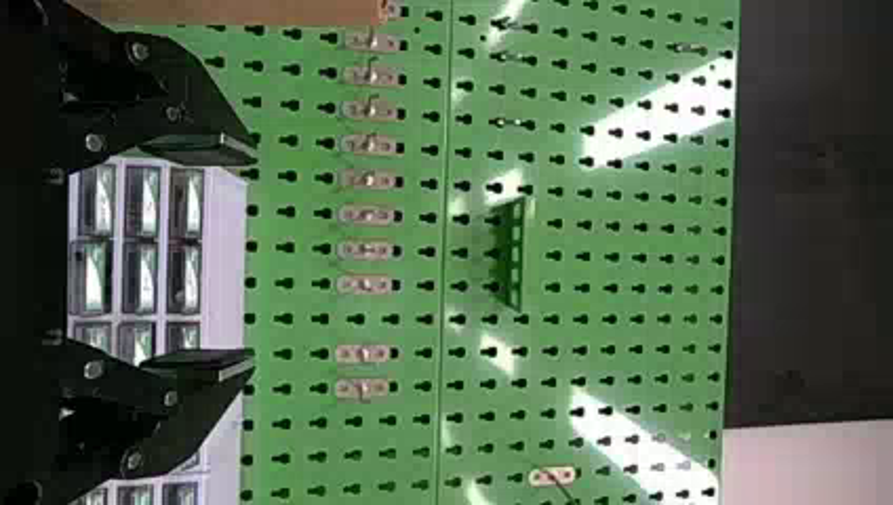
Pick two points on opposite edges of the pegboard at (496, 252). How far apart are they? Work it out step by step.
Physical span ≈ 84.0 cm
Opposite edges: (249, 252), (727, 252)
Span in pixels = 727 − 249 = 478 px
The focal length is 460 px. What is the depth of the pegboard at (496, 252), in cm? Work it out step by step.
Distance from the camera = focal length × physical span / span in pixels = 460 × 84.0 / 478 = 80.8 cm
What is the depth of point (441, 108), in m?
0.75
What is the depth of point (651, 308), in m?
0.82
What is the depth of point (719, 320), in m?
0.85
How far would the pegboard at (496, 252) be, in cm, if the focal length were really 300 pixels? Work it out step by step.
Distance from the camera = focal length × physical span / span in pixels = 300 × 84.0 / 478 = 52.7 cm
